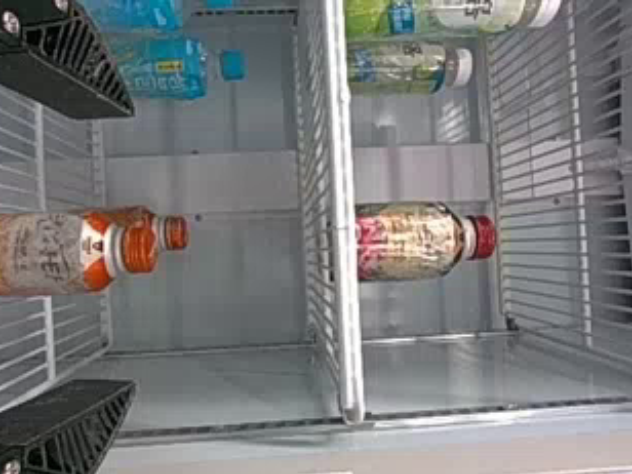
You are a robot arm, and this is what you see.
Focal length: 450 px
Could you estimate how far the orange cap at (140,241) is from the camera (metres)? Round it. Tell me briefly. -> It's 0.35 metres away.
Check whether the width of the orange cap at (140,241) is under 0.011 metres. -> No.
